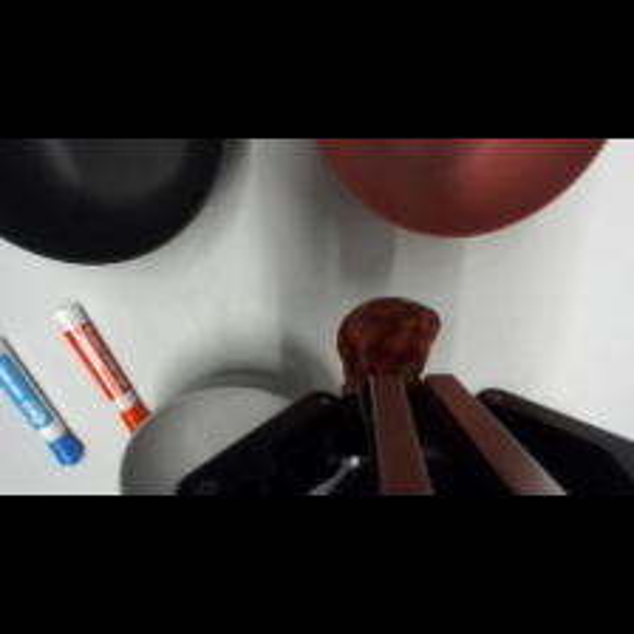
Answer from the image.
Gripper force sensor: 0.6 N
quick q: the point near [389, 335] farther from cam than the red marker near [100, 369]? Answer yes or no. no
Give me the range from the camera to the spot at [454, 414]. (in meters) Digits only. 0.094
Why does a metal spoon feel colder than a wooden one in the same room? Metal conducts heat away from your hand faster than wood does.
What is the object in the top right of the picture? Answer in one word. Bowl
Depth-wise, which is further back, the red-pink bowl near [459, 176] or the grey bowl near [199, 431]? grey bowl
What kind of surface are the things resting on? A plain white surface
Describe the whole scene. A gripper reaches in from the bottom, with a mottled reddish-brown object at its fingertips. Around it on a white surface are a black bowl, a reddish bowl and a white bowl. A red marker and a blue marker lie on the left.
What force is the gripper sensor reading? 0.6 N
